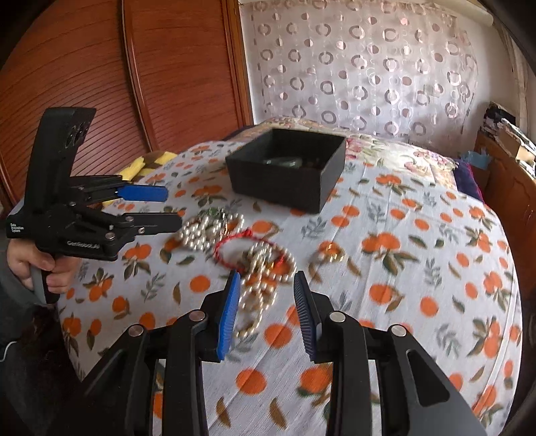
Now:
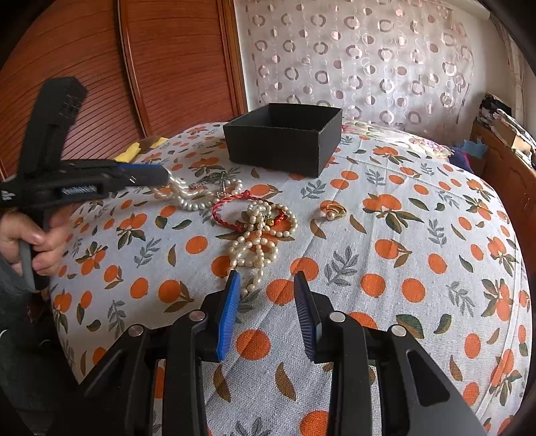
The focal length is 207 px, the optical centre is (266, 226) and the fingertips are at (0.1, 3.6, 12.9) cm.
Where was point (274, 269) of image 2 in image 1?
[272, 313]
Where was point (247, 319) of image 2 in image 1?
[246, 359]
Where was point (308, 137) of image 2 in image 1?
[309, 176]
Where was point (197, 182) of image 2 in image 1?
[200, 214]
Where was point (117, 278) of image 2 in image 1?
[125, 310]
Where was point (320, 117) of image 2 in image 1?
[324, 145]
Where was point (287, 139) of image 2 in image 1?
[289, 176]
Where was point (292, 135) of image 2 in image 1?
[294, 174]
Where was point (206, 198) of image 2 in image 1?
[209, 235]
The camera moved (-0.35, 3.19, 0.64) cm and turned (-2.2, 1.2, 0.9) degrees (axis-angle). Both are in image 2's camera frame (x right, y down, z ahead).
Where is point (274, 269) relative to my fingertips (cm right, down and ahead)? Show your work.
In image 1: (272, 313)
Lens distortion: too large to triangulate
Estimated depth ≈ 15.1 cm
Right of the camera = (x - centre x) * depth / focal length = (274 - 266) * 15.1 / 207 = 0.6 cm
Down from the camera = (y - centre y) * depth / focal length = (269 - 226) * 15.1 / 207 = 3.1 cm
From the fingertips = (right, down, depth) - fingertips = (0.6, 3.1, 15.1) - (0.1, 3.6, 12.9) = (0.5, -0.5, 2.2) cm
Between the fingers? no
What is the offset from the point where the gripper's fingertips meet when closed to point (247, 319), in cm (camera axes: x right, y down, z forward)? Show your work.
In image 1: (246, 359)
Lens distortion: too large to triangulate
Estimated depth ≈ 12.5 cm
Right of the camera ≈ -1.3 cm
Down from the camera ≈ 6.1 cm
From the fingertips = (right, down, depth) - fingertips = (-1.3, 6.1, 12.5) - (0.1, 3.6, 12.9) = (-1.4, 2.5, -0.4) cm
Between the fingers? no
